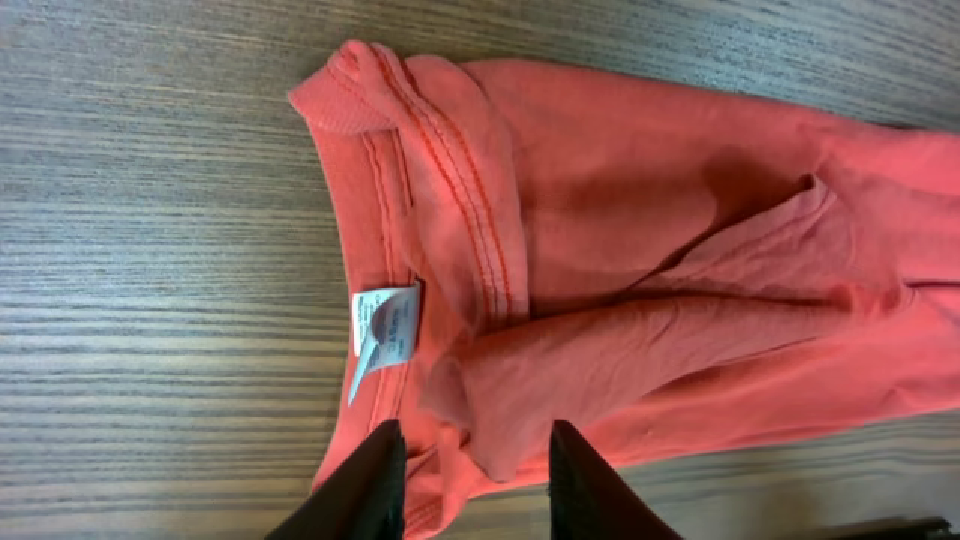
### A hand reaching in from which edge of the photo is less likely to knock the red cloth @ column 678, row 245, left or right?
left

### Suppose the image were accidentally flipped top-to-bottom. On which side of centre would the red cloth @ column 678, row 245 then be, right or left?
right

